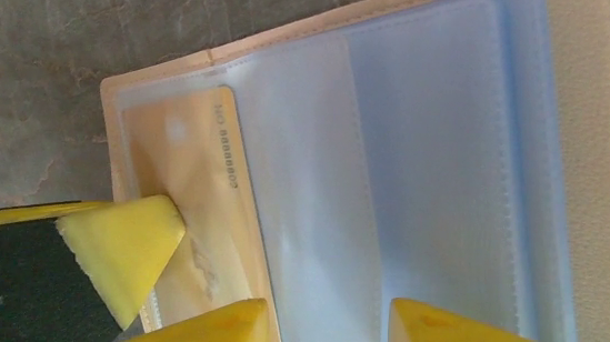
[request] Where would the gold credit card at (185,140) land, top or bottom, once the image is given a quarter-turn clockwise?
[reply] top
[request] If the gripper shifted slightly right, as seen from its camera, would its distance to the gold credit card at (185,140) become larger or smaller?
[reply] larger
